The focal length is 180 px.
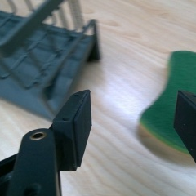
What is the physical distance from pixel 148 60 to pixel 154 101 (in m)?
0.077

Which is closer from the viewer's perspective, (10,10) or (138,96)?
(138,96)

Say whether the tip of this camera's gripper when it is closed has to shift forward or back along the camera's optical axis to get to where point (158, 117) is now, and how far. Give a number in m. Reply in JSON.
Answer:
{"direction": "forward", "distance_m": 0.035}

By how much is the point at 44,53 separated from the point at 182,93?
152 mm

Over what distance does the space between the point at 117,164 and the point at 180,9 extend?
24.0 centimetres

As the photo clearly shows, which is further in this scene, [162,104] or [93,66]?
[93,66]

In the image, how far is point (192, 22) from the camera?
0.236 meters

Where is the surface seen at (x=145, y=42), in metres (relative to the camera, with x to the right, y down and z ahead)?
(0.063, -0.072, 0.226)

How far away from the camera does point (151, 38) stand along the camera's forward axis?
0.750 ft

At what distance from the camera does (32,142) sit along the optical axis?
0.221ft

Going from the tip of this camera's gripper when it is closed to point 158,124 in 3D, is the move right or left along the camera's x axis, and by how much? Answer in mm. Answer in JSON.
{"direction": "right", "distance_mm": 29}

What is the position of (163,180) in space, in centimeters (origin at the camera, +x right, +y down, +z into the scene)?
(5.6, 7.0, 14.5)

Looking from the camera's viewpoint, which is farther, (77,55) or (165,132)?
(77,55)

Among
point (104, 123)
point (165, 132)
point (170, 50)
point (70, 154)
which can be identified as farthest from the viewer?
point (170, 50)

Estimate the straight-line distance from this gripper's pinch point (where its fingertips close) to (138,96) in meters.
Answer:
0.081

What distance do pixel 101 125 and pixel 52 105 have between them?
5.0cm

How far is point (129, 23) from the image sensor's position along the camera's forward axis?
0.815 ft

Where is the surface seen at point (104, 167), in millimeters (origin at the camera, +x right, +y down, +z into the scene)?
(7, 61, 158)

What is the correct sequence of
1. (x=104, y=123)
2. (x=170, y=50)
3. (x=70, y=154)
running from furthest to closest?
1. (x=170, y=50)
2. (x=104, y=123)
3. (x=70, y=154)

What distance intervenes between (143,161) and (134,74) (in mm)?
97

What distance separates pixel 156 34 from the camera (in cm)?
23.1

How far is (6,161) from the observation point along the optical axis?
0.070 m

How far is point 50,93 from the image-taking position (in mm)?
176

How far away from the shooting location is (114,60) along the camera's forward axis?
217mm

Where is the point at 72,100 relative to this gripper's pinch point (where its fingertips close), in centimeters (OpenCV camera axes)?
(-3.5, -0.5, -1.8)

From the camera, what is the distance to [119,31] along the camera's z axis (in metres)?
0.242

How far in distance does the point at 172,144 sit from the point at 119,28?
0.175 metres
